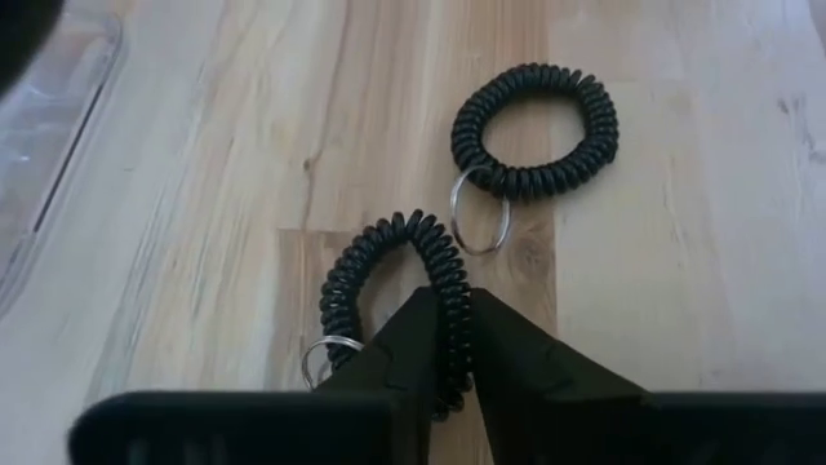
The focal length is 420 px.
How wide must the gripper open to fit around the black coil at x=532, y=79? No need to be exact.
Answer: 2 inches
